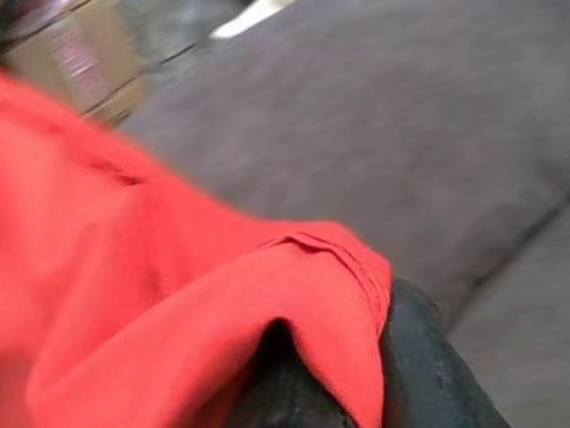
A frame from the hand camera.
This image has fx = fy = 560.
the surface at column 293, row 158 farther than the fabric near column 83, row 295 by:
0.253 m
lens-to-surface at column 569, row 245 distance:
0.393 m
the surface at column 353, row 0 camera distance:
0.417 m
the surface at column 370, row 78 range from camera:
0.375 m
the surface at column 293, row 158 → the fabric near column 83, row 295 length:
0.260 m
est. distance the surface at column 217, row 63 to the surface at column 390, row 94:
0.120 m
